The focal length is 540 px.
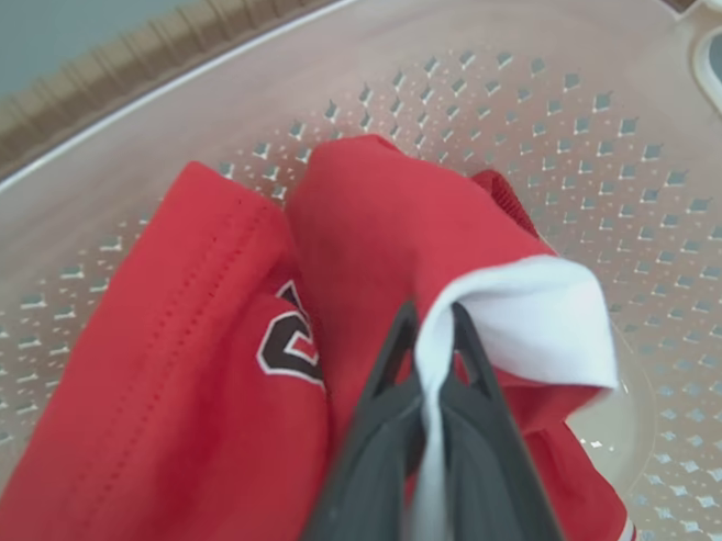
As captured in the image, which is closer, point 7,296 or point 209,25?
point 209,25

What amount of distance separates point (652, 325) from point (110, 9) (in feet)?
1.001

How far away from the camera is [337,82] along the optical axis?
18.5 cm

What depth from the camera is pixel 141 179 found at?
0.166 metres

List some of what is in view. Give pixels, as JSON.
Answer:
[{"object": "red clothing", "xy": [186, 407]}]

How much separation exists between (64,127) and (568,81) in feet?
0.507

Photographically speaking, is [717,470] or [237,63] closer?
[237,63]

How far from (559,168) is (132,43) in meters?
0.157

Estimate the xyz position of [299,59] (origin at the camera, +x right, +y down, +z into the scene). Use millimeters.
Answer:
(-18, -64, 166)

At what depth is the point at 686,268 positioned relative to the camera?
18.8 centimetres

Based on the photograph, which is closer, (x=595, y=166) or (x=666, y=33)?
(x=666, y=33)

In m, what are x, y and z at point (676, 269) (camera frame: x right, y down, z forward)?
(0.123, -0.001, 0.192)

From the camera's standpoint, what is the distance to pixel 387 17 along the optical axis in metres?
0.169

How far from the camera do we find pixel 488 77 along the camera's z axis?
196 millimetres

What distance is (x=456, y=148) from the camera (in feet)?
0.770

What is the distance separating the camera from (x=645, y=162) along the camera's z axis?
0.591ft

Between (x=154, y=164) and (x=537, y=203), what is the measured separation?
15.5 cm

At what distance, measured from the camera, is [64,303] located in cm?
18.7
